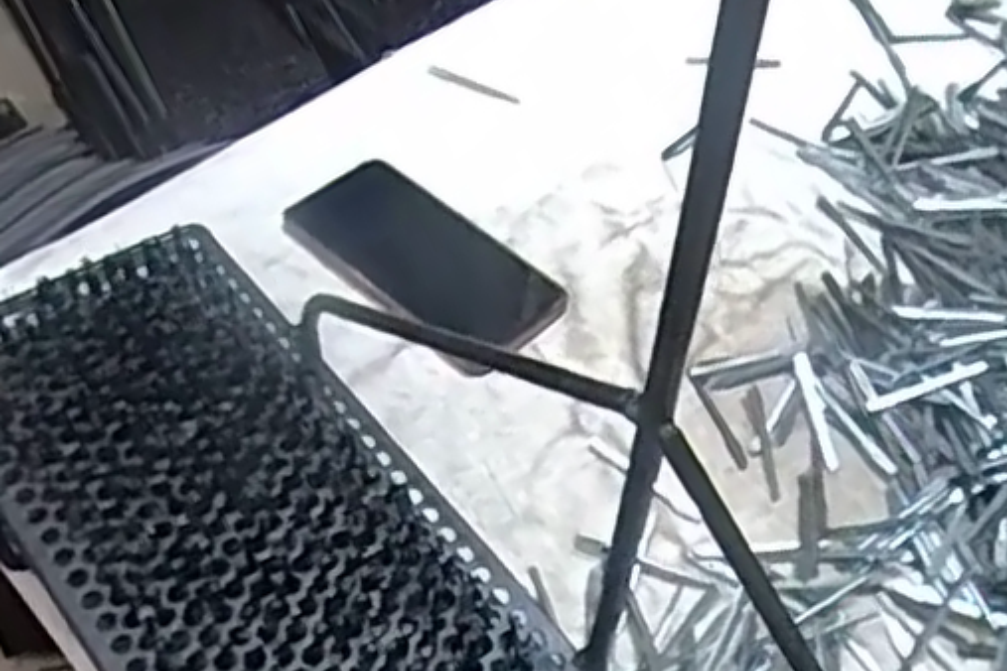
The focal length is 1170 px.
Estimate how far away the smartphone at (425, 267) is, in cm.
66.9
